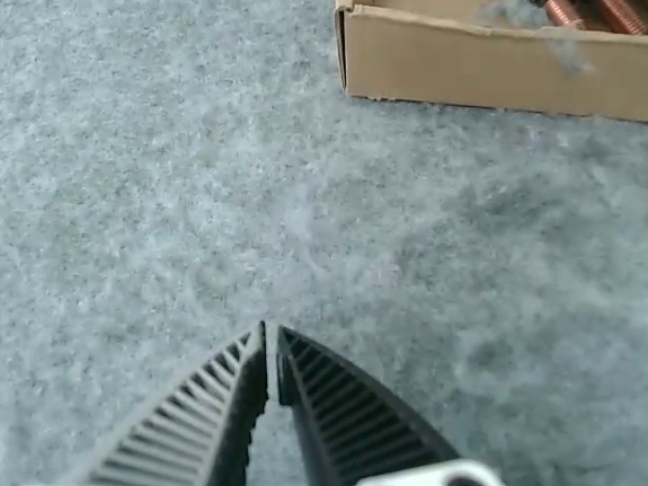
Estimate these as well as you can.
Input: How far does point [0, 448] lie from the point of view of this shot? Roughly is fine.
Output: around 16cm
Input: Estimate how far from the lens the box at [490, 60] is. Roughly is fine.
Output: around 16cm
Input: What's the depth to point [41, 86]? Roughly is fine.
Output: around 23cm
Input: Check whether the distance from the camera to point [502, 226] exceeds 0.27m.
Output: no
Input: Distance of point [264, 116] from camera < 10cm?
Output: no
